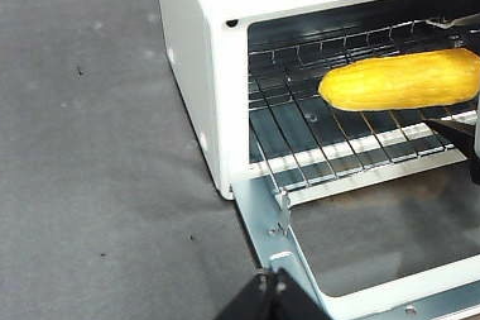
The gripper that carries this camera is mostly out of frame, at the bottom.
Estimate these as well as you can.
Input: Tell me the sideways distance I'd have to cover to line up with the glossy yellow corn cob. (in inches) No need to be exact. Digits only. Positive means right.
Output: 5
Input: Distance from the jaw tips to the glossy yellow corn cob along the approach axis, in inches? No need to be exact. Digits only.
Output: 13
